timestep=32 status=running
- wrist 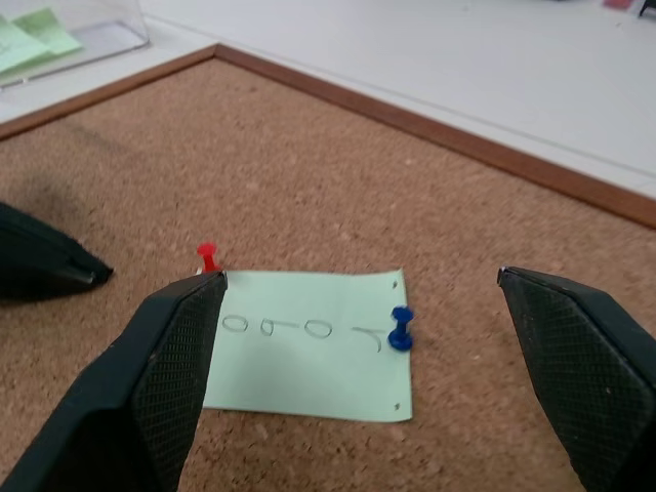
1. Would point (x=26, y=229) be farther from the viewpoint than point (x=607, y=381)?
yes
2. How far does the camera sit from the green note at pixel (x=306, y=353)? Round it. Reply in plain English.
I'd estimate 0.12 m.
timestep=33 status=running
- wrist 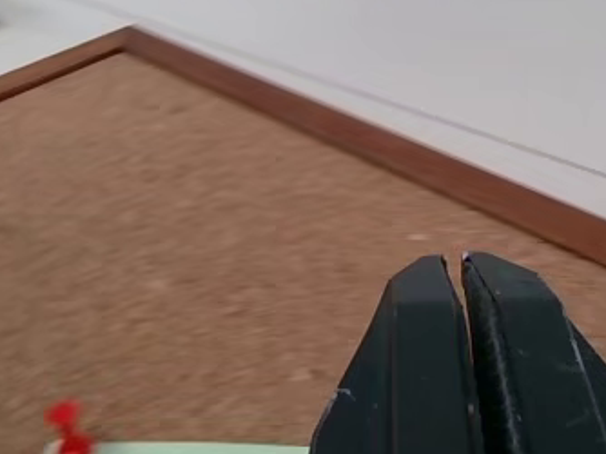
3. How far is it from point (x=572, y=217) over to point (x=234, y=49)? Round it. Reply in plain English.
About 0.22 m.
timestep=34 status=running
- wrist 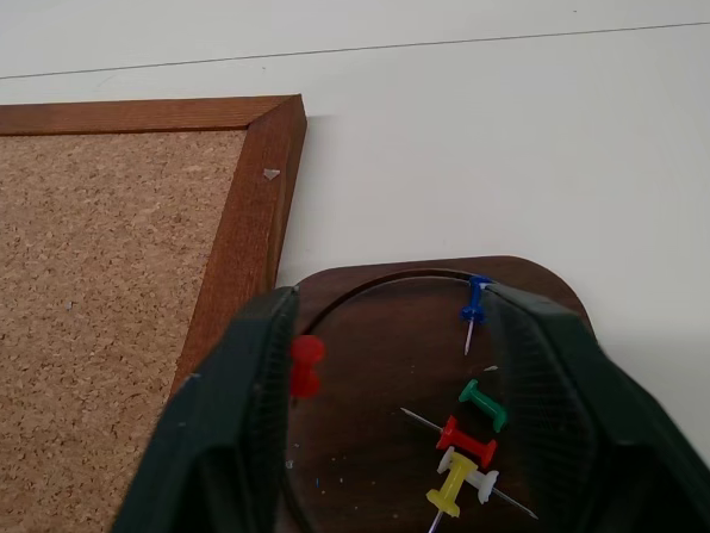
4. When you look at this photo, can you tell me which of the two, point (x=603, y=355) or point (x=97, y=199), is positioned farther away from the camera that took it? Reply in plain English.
Point (x=97, y=199) is farther.
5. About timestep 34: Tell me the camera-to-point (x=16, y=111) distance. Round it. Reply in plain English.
0.21 m from the camera.
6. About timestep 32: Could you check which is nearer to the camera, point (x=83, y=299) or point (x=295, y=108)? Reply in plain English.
Point (x=83, y=299) is the nearer one.
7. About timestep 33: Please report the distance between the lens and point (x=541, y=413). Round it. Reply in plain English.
About 0.06 m from the camera.
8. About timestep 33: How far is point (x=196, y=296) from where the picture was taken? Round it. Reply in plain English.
It's roughly 0.20 m from the lens.
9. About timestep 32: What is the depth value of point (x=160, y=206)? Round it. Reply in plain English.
0.18 m or so.
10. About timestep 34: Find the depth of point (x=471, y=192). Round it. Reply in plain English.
Around 0.18 m.
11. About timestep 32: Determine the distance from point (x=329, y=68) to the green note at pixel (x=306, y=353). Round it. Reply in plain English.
Looks like 0.27 m.
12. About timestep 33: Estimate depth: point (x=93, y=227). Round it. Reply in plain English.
The camera is 0.23 m from point (x=93, y=227).
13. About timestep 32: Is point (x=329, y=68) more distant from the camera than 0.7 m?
no
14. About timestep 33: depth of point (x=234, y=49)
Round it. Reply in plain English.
0.38 m or so.
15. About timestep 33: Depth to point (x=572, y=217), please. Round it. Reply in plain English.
Around 0.21 m.
